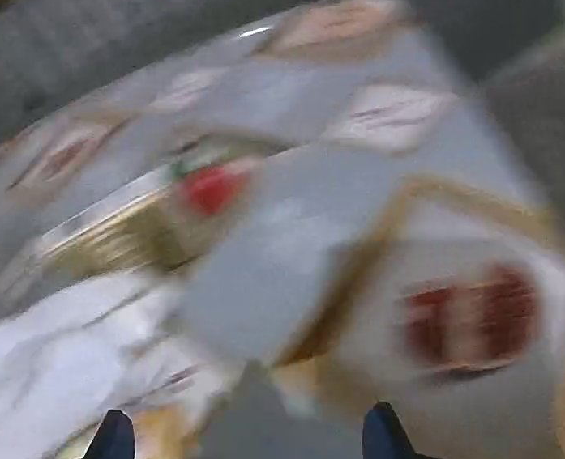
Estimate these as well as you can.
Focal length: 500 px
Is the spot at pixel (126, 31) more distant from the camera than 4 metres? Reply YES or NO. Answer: NO
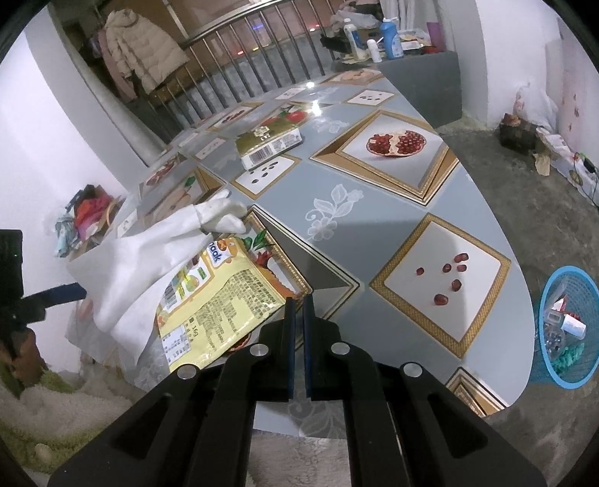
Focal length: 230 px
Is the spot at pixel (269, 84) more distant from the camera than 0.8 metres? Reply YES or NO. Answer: YES
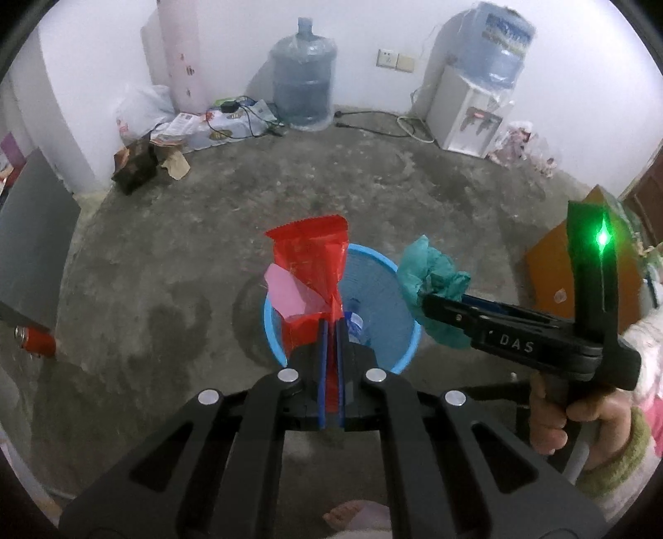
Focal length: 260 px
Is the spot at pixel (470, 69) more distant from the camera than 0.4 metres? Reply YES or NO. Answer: YES
